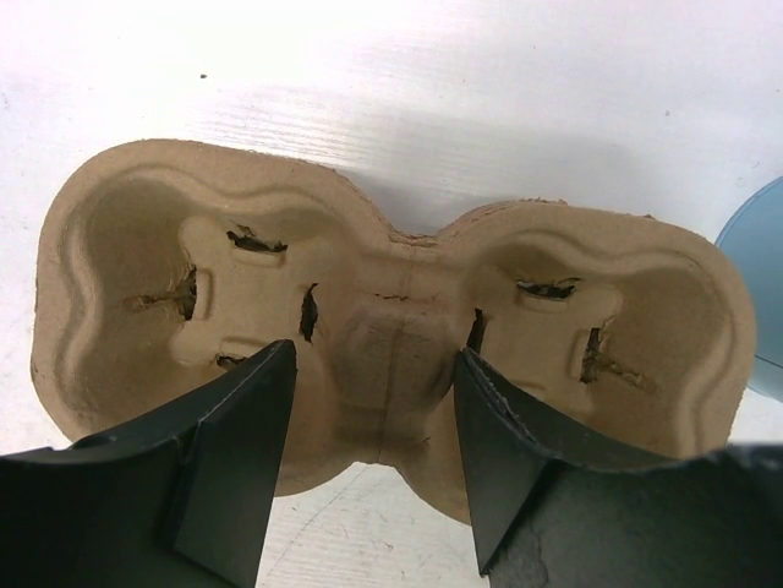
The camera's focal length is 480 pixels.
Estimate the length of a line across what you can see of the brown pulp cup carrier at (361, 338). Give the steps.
True size ≈ 21.0 cm
Endpoints: (39, 285), (737, 401)
Size in pixels = √((737 - 39)² + (401 - 285)²) = 708 px
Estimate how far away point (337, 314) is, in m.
0.15
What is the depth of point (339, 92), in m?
0.19
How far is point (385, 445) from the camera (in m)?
0.15
